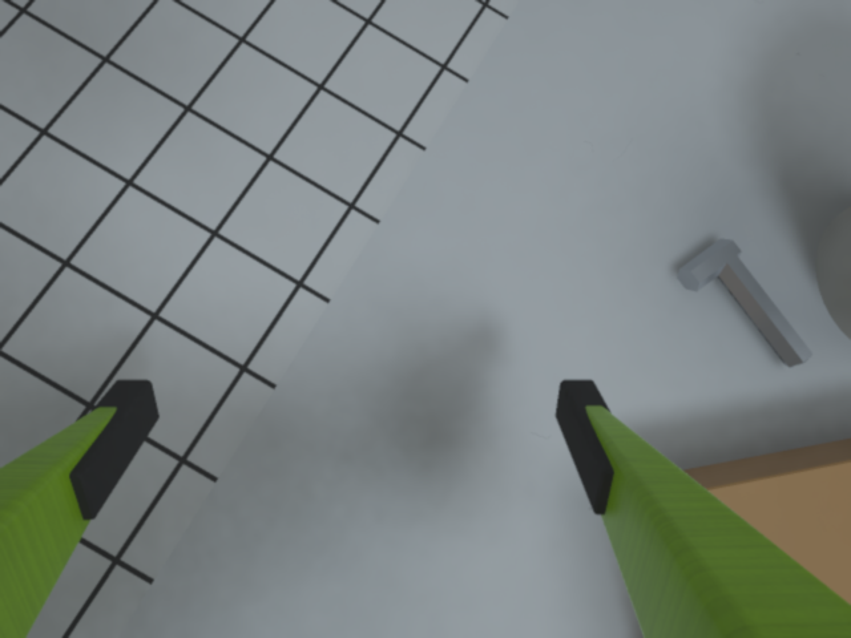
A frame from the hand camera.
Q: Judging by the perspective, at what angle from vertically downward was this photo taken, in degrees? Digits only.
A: 13
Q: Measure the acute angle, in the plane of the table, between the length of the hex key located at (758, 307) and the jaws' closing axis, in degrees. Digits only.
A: 55
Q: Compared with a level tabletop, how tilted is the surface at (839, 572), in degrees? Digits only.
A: 0
